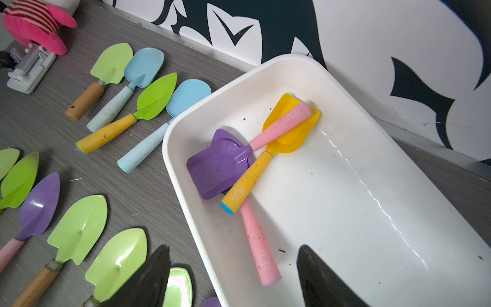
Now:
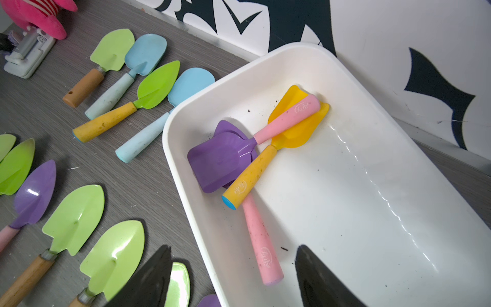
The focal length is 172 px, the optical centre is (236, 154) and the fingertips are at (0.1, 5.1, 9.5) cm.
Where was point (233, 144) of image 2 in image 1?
[230, 152]
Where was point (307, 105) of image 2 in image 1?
[298, 112]
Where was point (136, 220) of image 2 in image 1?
[139, 228]
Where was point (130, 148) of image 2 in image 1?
[131, 158]
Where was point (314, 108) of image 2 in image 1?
[306, 115]
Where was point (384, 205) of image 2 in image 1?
[375, 205]
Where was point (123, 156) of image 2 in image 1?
[125, 166]
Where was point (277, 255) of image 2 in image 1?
[275, 257]
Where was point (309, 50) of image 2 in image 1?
[299, 61]
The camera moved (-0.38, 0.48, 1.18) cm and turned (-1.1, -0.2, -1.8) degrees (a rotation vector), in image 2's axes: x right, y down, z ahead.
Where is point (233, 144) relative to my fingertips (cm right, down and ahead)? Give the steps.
Same point in image 1: (230, 152)
Lens distortion: small
With the camera's turn undone = (230, 152) rotated by (1.1, 0.2, 1.8) degrees = (231, 149)
Parallax in y = 149 - 144 = 5 px, too small to triangulate
Depth by eye ≈ 25.3 cm
Right of the camera ≈ -0.4 cm
Down from the camera ≈ -1.3 cm
From the fingertips = (right, down, depth) - fingertips = (-0.4, -1.3, 25.3) - (0.1, 5.1, 9.5) = (-0.5, -6.4, 15.8) cm
Between the fingers? no
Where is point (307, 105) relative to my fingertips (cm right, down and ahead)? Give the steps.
Same point in image 1: (298, 112)
Lens distortion: small
With the camera's turn undone = (298, 112) rotated by (1.1, 0.2, 1.8) degrees = (300, 110)
Parallax in x = 300 - 307 = -7 px, too small to triangulate
Depth by eye ≈ 23.4 cm
Right of the camera ≈ 9.6 cm
Down from the camera ≈ -6.3 cm
From the fingertips = (right, down, depth) - fingertips = (9.6, -6.3, 23.4) - (0.1, 5.1, 9.5) = (9.5, -11.4, 13.9) cm
Between the fingers? no
